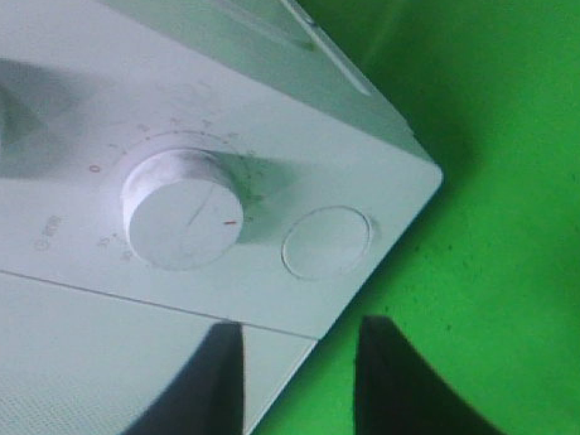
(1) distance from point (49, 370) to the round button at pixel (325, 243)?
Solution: about 4.5 inches
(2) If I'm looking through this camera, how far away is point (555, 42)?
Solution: about 9.3 inches
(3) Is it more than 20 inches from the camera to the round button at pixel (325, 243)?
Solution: no
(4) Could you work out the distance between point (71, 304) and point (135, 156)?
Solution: about 2.5 inches
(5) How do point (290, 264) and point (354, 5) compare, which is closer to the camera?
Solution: point (290, 264)
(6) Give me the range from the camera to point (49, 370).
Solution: about 9.5 inches
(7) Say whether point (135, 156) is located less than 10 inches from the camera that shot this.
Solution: yes
